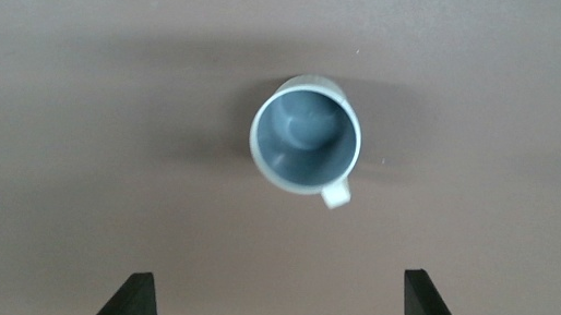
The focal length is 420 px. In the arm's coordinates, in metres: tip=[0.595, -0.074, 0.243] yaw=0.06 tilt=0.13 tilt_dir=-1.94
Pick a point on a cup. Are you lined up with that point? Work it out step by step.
Cup: pixel (305, 137)
Spot straight below the gripper: (309, 127)
Offset right in the image ≈ -0.004 m
Offset up in the image ≈ -0.010 m
Image right, in the arm's axes = (cos(yaw), sin(yaw)) = (cos(0.06), sin(0.06)) = (0.998, 0.060)
Image up, in the arm's axes = (-sin(yaw), cos(yaw)) = (-0.060, 0.998)
Move = offset right × image right + offset up × image up = -0.004 × (0.998, 0.060) + (-0.010) × (-0.060, 0.998) = (-0.003, -0.010) m
Goal = tip + move = (0.595, -0.074) + (-0.003, -0.010) = (0.592, -0.084) m
Distance to move = √((-0.003)² + (-0.010)²) = 0.010 m
Lined up (within 0.02 m)? 0.010 < 0.02, so yes
